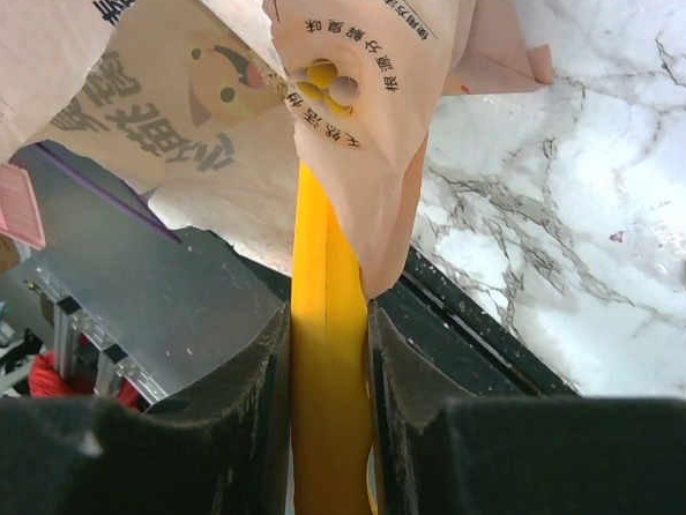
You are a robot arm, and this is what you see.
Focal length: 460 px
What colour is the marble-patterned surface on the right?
The marble-patterned surface is white with grey veins.
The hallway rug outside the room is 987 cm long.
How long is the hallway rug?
987 cm
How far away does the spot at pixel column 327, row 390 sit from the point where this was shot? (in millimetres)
about 118mm
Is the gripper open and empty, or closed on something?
Closed on something
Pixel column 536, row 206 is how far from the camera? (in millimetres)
about 292mm
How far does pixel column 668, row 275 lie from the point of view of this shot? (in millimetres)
about 267mm
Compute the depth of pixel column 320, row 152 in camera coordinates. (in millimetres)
about 139mm
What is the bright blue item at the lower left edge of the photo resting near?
The bright item at the lower left is red, not blue, and it is near a metal frame.
